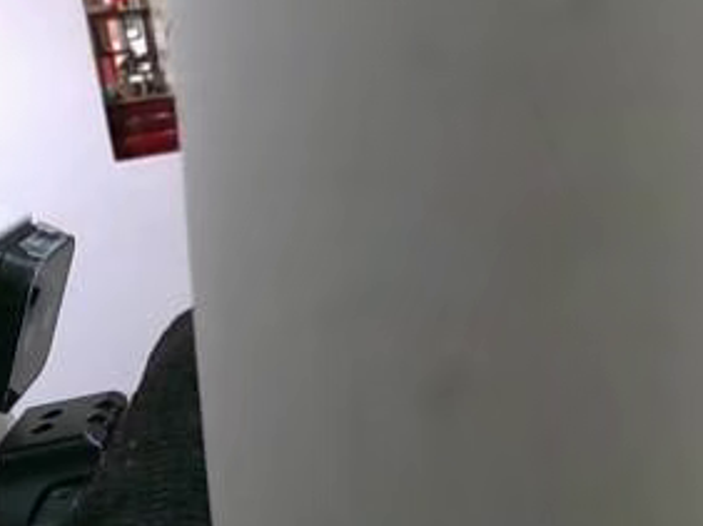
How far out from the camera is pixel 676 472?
5.8 centimetres

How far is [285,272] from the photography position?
0.196ft

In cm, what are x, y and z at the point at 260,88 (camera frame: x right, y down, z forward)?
(-0.5, -1.0, 5.8)

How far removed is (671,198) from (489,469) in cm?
1.8

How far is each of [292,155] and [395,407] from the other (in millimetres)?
16

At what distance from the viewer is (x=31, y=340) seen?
0.256 m

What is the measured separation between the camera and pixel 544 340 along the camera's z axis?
55 mm

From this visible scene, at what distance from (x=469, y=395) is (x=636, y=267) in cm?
1.2

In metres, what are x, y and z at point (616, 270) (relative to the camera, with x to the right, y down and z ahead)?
(0.014, 0.000, 0.055)

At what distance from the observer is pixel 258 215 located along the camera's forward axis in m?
0.060

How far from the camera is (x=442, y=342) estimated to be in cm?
5.6

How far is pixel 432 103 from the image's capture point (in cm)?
5.3

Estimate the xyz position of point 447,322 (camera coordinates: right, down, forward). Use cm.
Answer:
(0.5, 0.3, 5.6)

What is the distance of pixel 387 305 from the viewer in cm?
5.6

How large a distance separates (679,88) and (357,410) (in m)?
0.025

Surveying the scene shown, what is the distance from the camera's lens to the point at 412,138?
54 millimetres
